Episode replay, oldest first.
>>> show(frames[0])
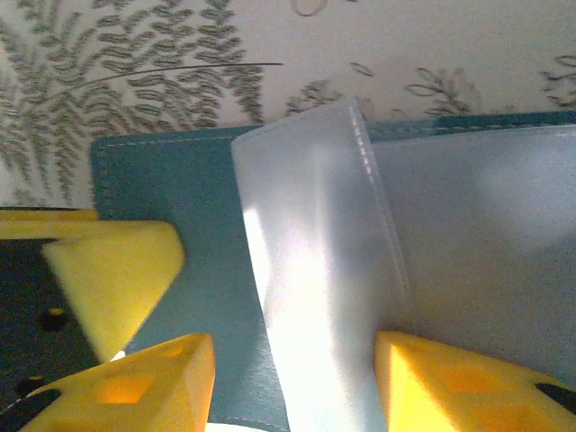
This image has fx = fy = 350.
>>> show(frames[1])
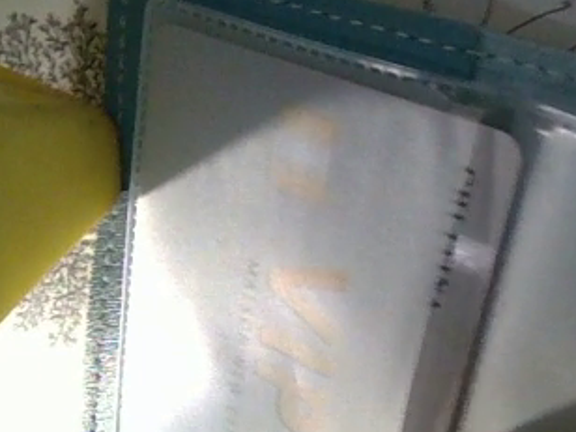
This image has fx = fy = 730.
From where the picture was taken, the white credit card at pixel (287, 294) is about 104 mm away.
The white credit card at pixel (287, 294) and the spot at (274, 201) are 13 mm apart.
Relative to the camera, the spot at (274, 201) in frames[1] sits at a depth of 102 mm.
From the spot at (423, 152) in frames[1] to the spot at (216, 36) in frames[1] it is 35 mm.
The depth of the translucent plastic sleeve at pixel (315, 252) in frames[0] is 94 mm.
